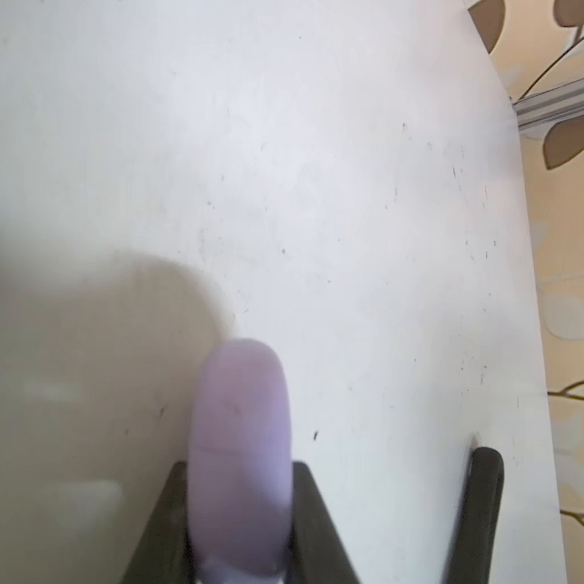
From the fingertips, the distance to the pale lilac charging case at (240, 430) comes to 0.035 m.
